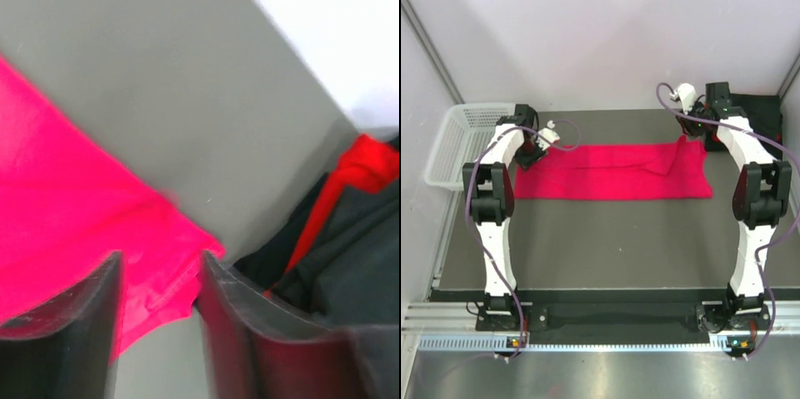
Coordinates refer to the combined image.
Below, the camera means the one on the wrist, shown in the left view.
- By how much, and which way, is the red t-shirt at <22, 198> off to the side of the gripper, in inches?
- 3.8 in to the left.
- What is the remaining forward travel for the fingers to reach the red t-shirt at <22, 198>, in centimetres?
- 7.7 cm.
